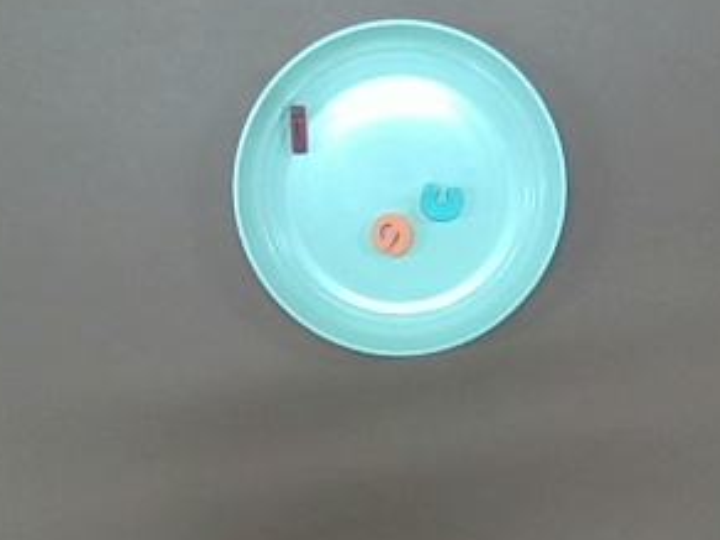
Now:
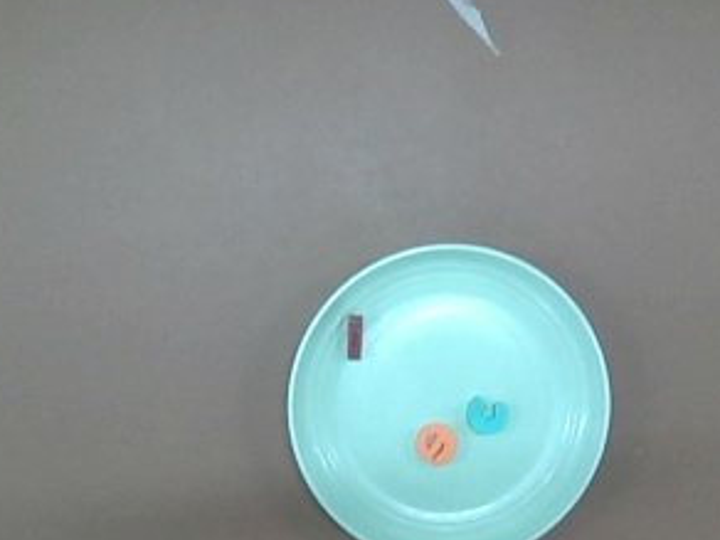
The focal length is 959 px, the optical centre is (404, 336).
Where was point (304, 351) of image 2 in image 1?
[245, 147]
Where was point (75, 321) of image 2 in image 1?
[12, 136]
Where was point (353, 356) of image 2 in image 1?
[299, 149]
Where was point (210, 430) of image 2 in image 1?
[162, 237]
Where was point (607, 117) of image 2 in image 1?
out of view
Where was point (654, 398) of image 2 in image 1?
[616, 172]
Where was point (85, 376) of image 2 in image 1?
[29, 191]
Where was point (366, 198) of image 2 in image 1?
out of view
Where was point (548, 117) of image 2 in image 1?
out of view
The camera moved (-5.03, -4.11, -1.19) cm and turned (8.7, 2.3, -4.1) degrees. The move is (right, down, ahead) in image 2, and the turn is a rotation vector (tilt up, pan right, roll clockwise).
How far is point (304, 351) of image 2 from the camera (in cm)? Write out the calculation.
In image 1: (245, 147)
Lens distortion: small
With the camera's turn undone = (245, 147) rotated by (-8.7, -2.3, 4.1) degrees = (217, 282)
Parallax in x = 217 - 304 = -87 px
Pixels from centre = 217 - 404 = -187 px
Depth = (focal length * move right - pixels from centre * move ahead) / parallax = (959 * (-5.03) - (-187) * (-1.19)) / (-87) = (-4823.77 - 222.53) / (-87) = -5046.3 / (-87) = 58.0 cm
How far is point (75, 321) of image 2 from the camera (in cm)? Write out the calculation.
In image 1: (12, 136)
Lens distortion: small
With the camera's turn undone = (12, 136) rotated by (-8.7, -2.3, 4.1) degrees = (-14, 254)
Parallax in x = -14 - 75 = -89 px
Pixels from centre = -14 - 404 = -418 px
Depth = (focal length * move right - pixels from centre * move ahead) / parallax = (959 * (-5.03) - (-418) * (-1.19)) / (-89) = (-4823.77 - 497.42) / (-89) = -5321.19 / (-89) = 59.8 cm
